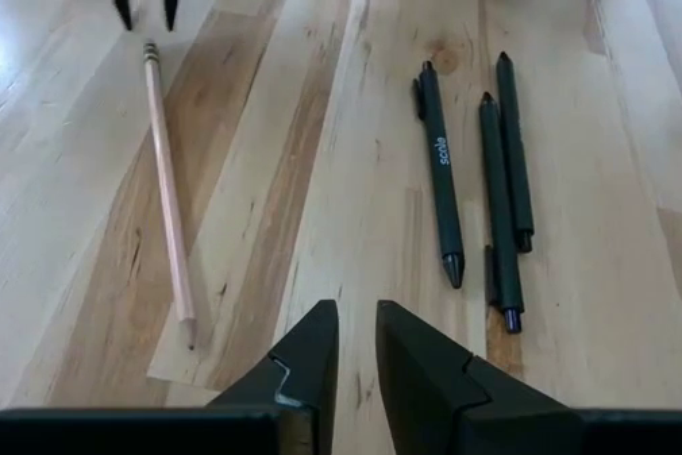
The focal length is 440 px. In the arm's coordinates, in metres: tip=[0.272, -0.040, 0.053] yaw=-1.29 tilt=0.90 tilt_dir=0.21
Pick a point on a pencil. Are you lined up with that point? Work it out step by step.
Pencil: pixel (170, 189)
Going straight down, the gripper lands at: (337, 387)
Error right in the picture: about -0.077 m
Error up in the picture: about 0.089 m
Picture right, in the arm's axes = (cos(yaw), sin(yaw)) = (cos(-1.29), sin(-1.29)) = (0.277, -0.961)
Picture up, in the arm's axes = (-sin(yaw), cos(yaw)) = (0.961, 0.277)
Move = error right * picture right + error up * picture up = -0.077 * (0.277, -0.961) + 0.089 * (0.961, 0.277) = (0.064, 0.099) m
Goal = tip + move = (0.272, -0.040) + (0.064, 0.099) = (0.336, 0.059) m
Length of the move = sqrt(0.064^2 + 0.099^2) = 0.118 m
Lined up (within 0.02 m)? 0.118 >= 0.02, so no
